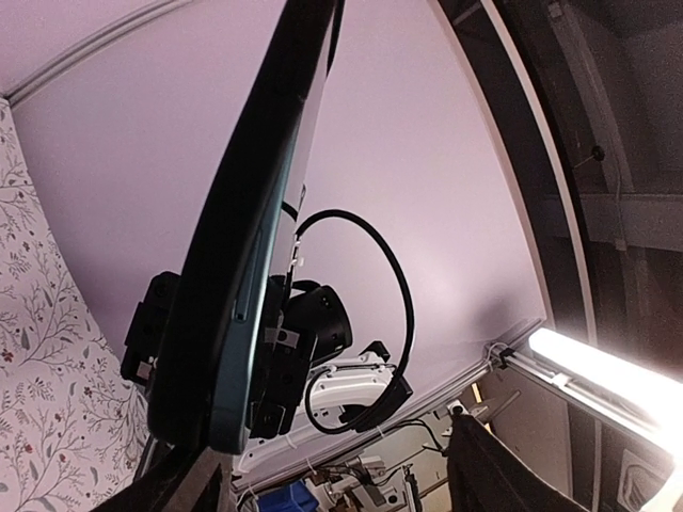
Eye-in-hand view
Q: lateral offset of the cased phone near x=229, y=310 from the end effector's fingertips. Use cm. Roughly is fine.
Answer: 2 cm to the left
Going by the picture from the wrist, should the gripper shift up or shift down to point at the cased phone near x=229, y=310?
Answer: up
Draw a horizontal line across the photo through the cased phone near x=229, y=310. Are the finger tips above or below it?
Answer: below
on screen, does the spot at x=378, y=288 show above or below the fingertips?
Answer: above
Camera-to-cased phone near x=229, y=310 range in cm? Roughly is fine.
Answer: around 7 cm
